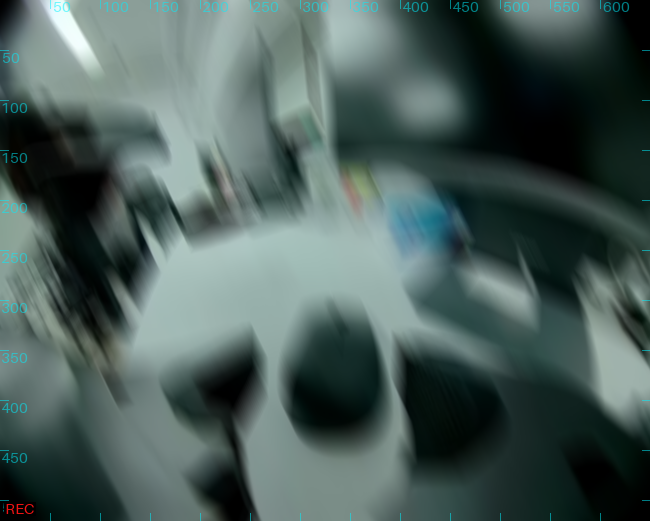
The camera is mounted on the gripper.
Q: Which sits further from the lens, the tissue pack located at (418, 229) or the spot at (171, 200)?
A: the spot at (171, 200)
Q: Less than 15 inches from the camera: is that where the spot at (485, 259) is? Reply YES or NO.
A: YES
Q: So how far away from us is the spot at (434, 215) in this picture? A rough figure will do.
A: 8 inches
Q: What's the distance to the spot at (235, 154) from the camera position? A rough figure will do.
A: 21 inches
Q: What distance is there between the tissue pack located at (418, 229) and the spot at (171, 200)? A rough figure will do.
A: 78 inches
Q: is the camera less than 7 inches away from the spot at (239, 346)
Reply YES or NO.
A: YES
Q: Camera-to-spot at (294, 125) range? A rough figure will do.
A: 37 inches
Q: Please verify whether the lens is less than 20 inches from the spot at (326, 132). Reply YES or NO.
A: NO
